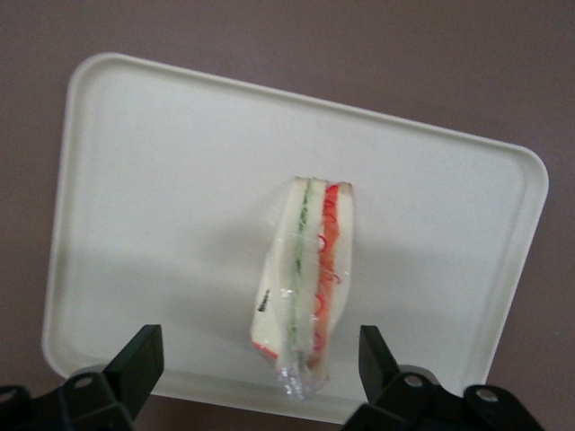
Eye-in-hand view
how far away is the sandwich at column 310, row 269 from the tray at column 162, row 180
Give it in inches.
5.4 in
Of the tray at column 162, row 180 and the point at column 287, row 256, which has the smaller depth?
The point at column 287, row 256
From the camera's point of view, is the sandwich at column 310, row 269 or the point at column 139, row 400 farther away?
The sandwich at column 310, row 269
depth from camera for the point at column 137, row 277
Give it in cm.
28.6 cm
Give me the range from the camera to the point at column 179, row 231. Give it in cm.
28.2 cm
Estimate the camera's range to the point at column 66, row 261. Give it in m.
0.280 m
